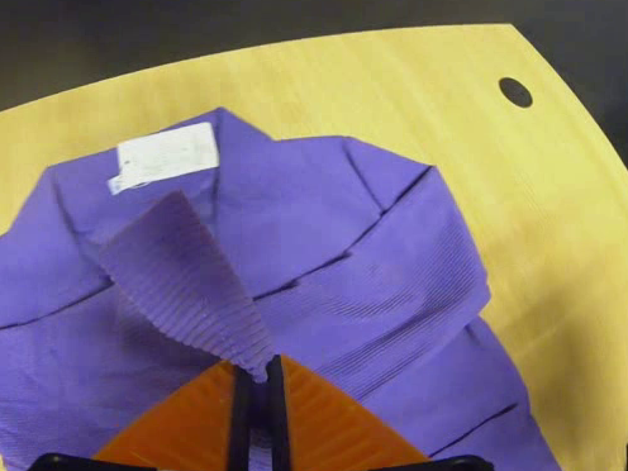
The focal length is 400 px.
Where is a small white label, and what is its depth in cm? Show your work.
Location: (167, 153)
Edges: (119, 167), (214, 142)
Size in pixels = √((214 − 119)² + (167 − 142)²) = 98 px
Physical size ≈ 9.5 cm
Depth = focal length × physical size / size in pixels = 400 × 9.5 / 98 = 38.8 cm
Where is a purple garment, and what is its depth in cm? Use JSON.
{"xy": [331, 217], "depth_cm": 35.2}
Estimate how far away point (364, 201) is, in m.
0.361
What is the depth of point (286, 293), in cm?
32.0
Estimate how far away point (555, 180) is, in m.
0.401
